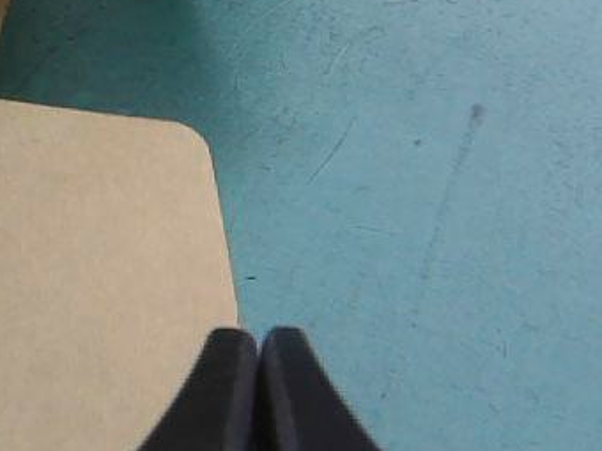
(1) Checking: how far is the spot at pixel <478, 76> from the spot at pixel <213, 7>? (in mm) No need to be exact.
Solution: 136 millimeters.
(2) Checking: how far is the spot at pixel <317, 397> from the spot at pixel <177, 225>? (in mm) No need to be exact.
Solution: 261 millimeters.
(3) Checking: how far is the spot at pixel <264, 103> from the spot at pixel <131, 241>? (in mm) No need to be exact.
Solution: 99 millimeters.
(4) how about the spot at pixel <213, 7>, is it farther than 200 millimeters from the camera
(Y/N)
Solution: Y.
(5) Which sits further from the lens, the spot at pixel <478, 76> or the spot at pixel <131, 241>?
Solution: The spot at pixel <478, 76>.
(6) Work out how far the spot at pixel <264, 103> is from the camera's viewpoint. (in mm) No need to be exact.
Solution: 403 millimeters.
(7) what is distance of the spot at pixel <177, 225> to the camera
(in mm) No need to be exact.
Solution: 355 millimeters.
